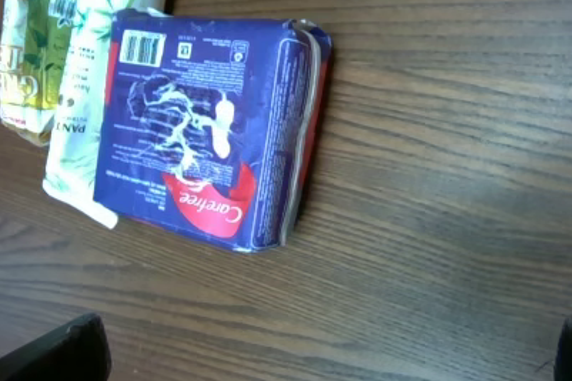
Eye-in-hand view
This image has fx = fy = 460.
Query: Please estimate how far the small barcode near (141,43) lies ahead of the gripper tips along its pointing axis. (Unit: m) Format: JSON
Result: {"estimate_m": 0.193}
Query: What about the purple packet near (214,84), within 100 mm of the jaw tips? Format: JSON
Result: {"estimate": false}
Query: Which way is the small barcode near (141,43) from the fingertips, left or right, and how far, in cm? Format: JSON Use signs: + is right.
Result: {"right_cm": -10.7}
